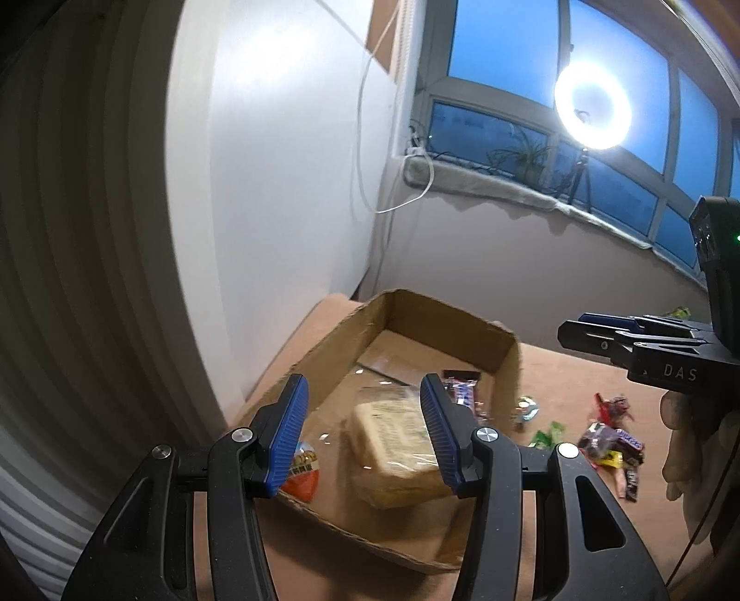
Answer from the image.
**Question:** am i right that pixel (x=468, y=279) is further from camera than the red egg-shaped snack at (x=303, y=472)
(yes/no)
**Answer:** yes

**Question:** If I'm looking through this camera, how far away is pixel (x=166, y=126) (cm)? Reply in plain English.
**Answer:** Measured from the camera, pixel (x=166, y=126) is 9.1 centimetres away.

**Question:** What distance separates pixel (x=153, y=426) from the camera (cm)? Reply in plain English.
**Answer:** From the viewpoint of this photo, pixel (x=153, y=426) is 25.9 centimetres away.

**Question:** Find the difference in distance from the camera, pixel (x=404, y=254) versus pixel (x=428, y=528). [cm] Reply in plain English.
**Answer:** Pixel (x=404, y=254) is farther from the camera than pixel (x=428, y=528) by 62.9 centimetres.

